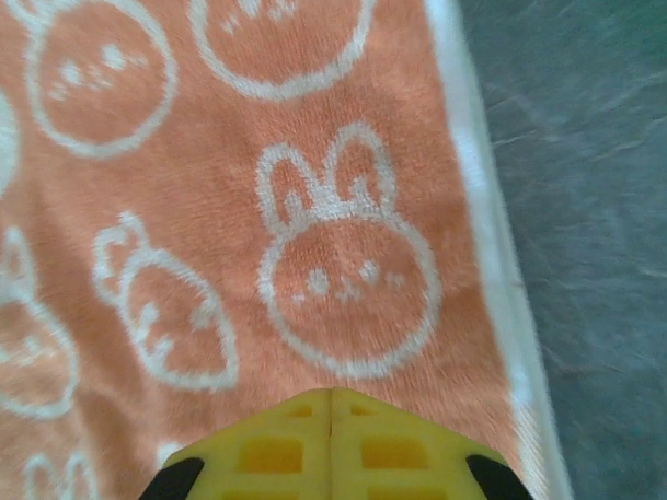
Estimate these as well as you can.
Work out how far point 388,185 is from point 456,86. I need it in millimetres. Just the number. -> 30
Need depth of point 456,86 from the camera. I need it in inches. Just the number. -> 4.3
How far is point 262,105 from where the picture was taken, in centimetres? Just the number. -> 12.0
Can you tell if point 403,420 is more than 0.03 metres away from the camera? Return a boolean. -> True
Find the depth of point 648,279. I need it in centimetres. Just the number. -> 10.5
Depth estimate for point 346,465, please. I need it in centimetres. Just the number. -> 6.2
